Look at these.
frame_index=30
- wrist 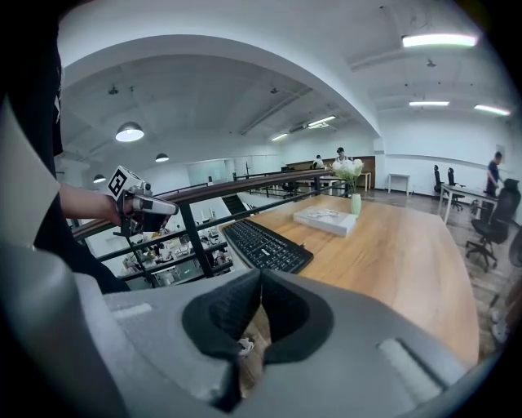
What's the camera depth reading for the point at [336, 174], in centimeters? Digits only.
58
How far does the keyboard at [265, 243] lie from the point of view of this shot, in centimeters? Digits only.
40
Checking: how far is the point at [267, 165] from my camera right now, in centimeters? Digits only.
597
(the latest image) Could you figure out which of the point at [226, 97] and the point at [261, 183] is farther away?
point at [226, 97]
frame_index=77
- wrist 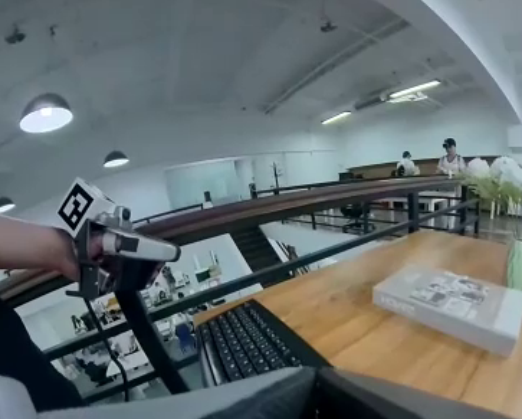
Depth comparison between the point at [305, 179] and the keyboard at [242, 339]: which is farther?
point at [305, 179]
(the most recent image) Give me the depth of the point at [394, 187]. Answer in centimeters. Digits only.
88
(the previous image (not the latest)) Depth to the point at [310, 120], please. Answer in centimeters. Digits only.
444
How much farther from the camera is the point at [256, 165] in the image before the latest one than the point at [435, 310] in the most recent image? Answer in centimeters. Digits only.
567
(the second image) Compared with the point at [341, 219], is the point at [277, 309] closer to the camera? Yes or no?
Yes
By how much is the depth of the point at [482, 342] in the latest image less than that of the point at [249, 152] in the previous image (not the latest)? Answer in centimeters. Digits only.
572
